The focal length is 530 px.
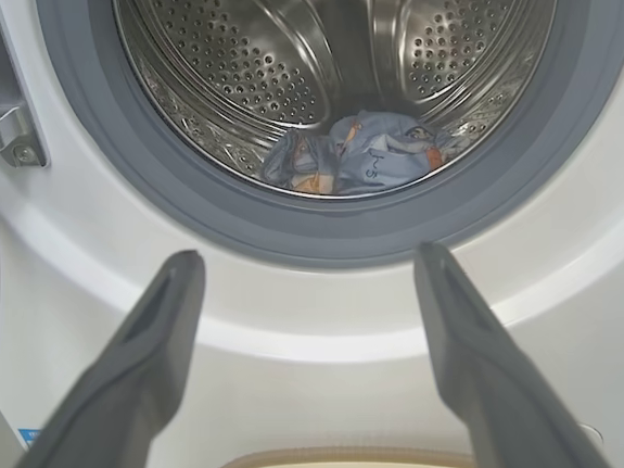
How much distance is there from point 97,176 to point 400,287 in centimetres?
22.0

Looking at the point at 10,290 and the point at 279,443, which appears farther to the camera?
the point at 279,443

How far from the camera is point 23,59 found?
0.932 feet

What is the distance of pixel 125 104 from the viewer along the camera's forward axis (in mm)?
313

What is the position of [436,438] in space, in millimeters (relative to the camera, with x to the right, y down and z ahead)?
(103, 168, 458)

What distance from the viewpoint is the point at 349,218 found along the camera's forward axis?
0.382 metres

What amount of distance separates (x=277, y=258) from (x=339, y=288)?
5.1cm

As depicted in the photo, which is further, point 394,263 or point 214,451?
point 214,451

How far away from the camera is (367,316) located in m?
0.405

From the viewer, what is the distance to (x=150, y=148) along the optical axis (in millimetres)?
327

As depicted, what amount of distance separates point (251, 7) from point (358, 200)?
27.8 centimetres

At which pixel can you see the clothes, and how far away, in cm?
(358, 151), 44.8 cm

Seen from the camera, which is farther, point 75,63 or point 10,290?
point 10,290

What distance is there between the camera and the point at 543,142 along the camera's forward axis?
1.027ft

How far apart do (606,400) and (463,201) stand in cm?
22.3

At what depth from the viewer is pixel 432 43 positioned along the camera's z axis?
57.0cm

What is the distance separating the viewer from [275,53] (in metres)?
0.570

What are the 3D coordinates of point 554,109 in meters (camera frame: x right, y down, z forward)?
(0.142, -0.072, 0.301)
